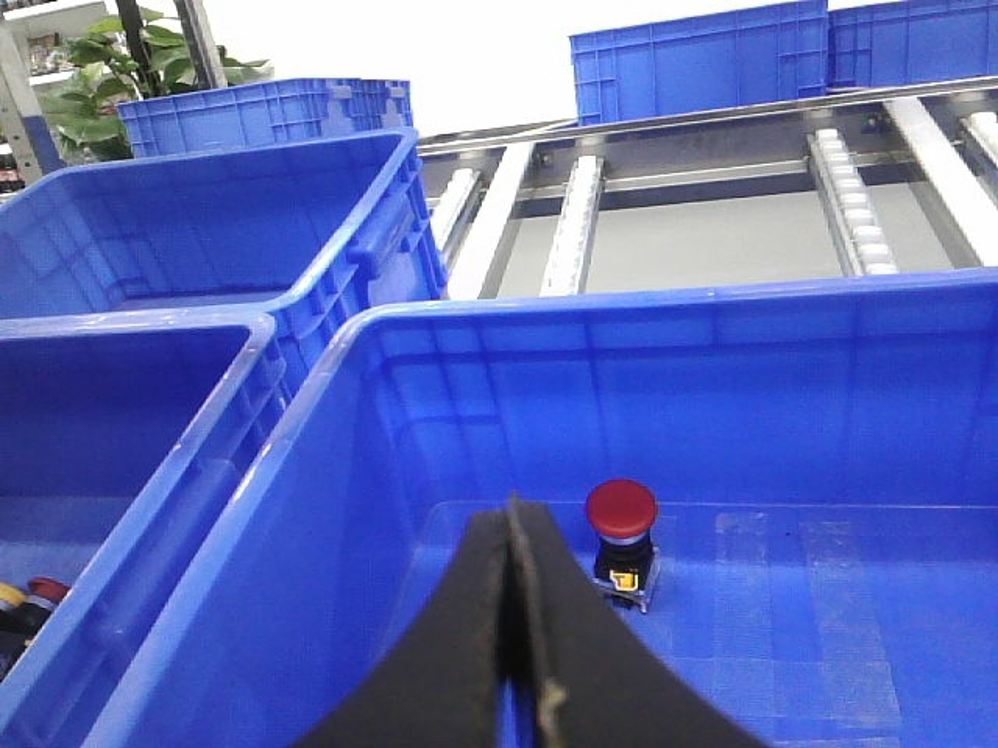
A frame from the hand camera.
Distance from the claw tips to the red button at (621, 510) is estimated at 29.6cm.
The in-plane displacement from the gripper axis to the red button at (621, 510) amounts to 6.4cm right and 14.5cm down.
